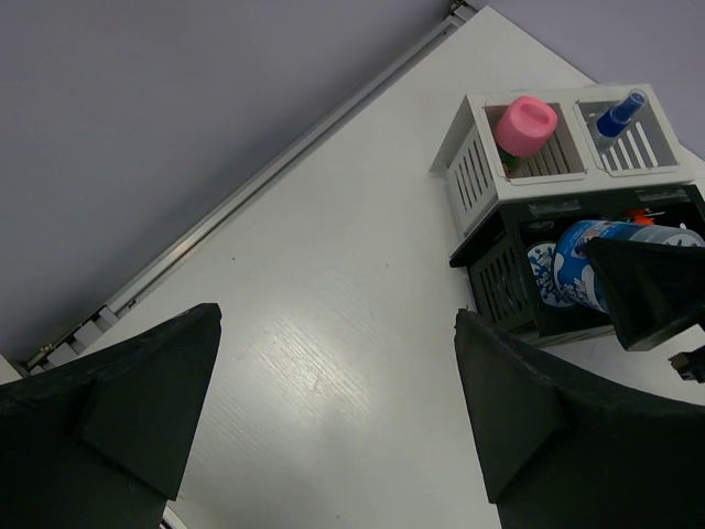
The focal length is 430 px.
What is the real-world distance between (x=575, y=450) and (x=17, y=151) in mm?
334

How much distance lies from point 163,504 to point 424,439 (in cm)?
33.0

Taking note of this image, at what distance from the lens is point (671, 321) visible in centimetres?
21.8

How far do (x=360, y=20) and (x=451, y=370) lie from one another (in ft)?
1.27

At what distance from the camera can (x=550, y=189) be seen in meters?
0.35

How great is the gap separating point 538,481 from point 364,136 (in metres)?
0.47

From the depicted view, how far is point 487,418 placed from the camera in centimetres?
11.3

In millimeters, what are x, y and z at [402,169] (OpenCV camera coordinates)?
(58, -114, 499)

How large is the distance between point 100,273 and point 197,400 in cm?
34.3

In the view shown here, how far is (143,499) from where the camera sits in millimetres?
98

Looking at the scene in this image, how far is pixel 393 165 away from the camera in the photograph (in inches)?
19.63

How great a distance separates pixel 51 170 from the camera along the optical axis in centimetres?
29.7

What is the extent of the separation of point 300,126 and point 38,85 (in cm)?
29.7

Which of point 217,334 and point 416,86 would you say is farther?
point 416,86

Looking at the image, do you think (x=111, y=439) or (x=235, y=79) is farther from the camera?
(x=235, y=79)

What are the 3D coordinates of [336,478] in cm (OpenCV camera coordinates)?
(-1.4, 18.7, 38.3)

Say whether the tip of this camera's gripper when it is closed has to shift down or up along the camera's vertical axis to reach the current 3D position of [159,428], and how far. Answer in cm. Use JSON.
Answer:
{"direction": "down", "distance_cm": 2.2}

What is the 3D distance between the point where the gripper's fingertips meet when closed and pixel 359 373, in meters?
0.28

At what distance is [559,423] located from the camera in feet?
0.24

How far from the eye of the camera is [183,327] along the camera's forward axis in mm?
120

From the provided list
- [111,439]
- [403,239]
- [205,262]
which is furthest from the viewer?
[403,239]

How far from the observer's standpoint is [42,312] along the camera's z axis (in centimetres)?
38.4

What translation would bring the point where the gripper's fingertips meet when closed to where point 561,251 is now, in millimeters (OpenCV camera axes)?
(154, -28, 156)

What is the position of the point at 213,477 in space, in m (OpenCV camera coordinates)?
(-0.121, 0.182, 0.373)

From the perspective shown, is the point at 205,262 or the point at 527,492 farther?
the point at 205,262

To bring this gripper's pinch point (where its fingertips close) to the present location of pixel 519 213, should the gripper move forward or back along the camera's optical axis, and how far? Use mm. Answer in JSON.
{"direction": "forward", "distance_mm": 193}

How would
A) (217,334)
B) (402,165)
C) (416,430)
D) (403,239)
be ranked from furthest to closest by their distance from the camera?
(402,165), (403,239), (416,430), (217,334)
